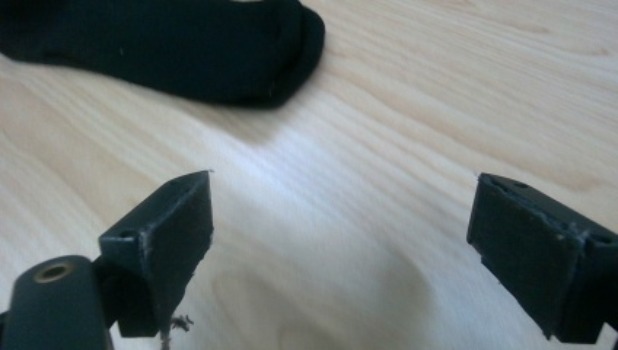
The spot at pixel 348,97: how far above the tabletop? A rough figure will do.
0 cm.

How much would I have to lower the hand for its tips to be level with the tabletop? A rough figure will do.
2 cm.

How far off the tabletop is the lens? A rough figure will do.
12 cm.

